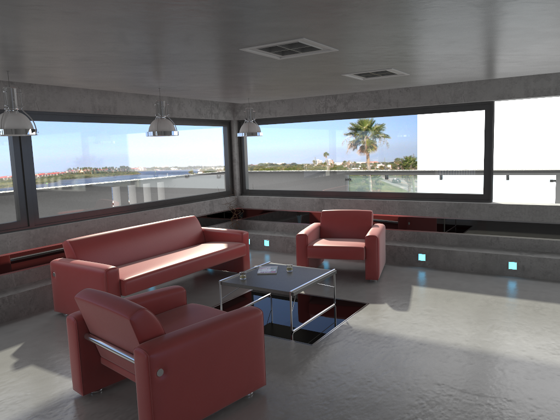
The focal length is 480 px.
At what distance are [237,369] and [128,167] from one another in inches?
192

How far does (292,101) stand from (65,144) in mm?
3940

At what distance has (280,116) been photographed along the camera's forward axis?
29.5ft

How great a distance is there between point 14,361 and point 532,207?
6.66 m

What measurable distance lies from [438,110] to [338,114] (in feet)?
5.59

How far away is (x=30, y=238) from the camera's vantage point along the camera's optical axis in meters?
6.13

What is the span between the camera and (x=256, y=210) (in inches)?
374

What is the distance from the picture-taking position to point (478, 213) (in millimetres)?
7282

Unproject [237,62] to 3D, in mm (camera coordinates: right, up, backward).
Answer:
(-370, 1290, -4230)

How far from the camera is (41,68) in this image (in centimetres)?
422

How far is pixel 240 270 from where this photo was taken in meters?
7.29

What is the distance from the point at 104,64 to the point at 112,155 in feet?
11.0

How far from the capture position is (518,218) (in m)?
6.99

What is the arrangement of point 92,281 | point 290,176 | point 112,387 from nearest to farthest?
point 112,387 → point 92,281 → point 290,176

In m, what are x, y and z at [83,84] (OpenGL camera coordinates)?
(-2.12, 1.36, -5.25)

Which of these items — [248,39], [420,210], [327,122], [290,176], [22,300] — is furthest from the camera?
[290,176]

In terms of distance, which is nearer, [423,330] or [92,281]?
[423,330]

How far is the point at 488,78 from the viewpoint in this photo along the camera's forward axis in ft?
19.4

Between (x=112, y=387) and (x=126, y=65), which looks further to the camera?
(x=126, y=65)

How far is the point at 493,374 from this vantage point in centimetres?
394

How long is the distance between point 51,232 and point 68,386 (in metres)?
2.93

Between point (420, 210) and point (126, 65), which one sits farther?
point (420, 210)

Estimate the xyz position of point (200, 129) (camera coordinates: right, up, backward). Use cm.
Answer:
(-146, 149, -894)
